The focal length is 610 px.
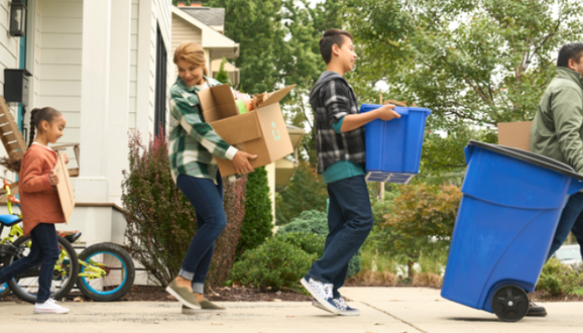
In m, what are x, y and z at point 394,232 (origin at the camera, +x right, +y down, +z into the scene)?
(2.41, 1.55, 14.23)

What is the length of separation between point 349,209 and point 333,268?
15.0 inches

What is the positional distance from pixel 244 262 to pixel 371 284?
376 cm

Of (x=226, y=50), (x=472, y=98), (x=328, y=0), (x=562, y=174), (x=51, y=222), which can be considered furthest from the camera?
(x=328, y=0)

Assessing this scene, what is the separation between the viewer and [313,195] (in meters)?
22.1

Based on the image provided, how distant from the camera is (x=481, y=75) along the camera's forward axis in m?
10.8

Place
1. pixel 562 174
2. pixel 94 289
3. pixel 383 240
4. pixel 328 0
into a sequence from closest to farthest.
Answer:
1. pixel 562 174
2. pixel 94 289
3. pixel 383 240
4. pixel 328 0

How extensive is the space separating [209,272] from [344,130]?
2.49 meters

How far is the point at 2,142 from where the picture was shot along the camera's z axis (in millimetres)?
6340

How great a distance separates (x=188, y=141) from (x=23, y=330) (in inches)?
57.0

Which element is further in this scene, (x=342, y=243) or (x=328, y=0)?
(x=328, y=0)

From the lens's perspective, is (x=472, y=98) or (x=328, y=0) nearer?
(x=472, y=98)

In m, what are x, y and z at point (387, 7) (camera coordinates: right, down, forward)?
(1.84, -3.02, 11.56)

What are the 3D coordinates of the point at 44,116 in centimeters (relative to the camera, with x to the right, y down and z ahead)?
(-170, -34, 418)

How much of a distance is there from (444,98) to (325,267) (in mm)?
8309

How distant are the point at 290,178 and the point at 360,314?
64.3 ft

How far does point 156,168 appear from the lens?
5.64 m

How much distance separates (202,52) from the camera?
12.8 ft

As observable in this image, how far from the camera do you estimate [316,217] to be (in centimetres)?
1084

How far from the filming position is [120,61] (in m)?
7.40

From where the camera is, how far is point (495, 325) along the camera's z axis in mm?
3490

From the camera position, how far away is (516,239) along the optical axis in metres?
3.54
